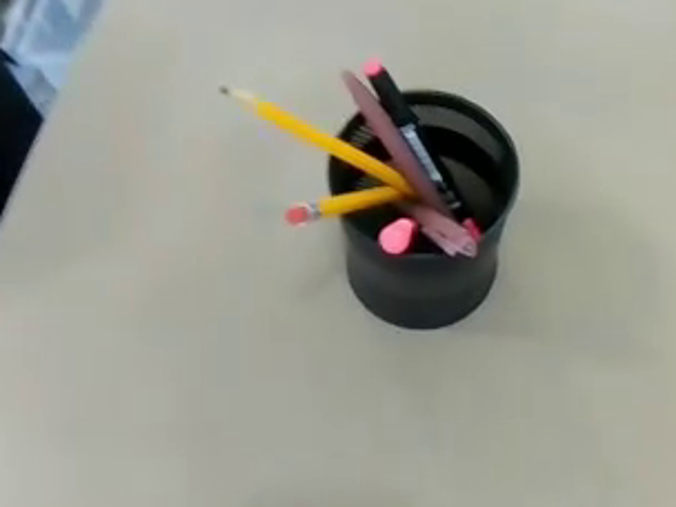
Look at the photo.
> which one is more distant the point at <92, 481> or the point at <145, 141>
the point at <145, 141>
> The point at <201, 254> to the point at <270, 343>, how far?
0.066m
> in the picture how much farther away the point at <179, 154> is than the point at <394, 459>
0.076m
